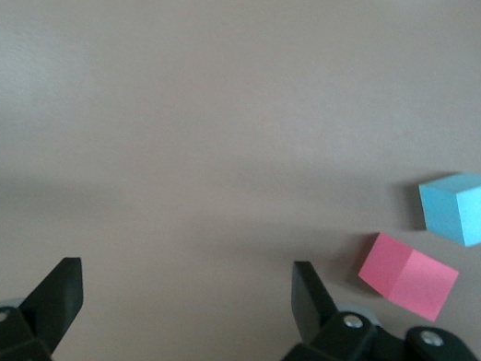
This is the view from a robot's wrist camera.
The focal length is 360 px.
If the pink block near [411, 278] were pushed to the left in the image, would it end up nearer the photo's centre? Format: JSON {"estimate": "yes"}
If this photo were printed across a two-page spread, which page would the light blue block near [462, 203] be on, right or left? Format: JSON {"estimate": "right"}
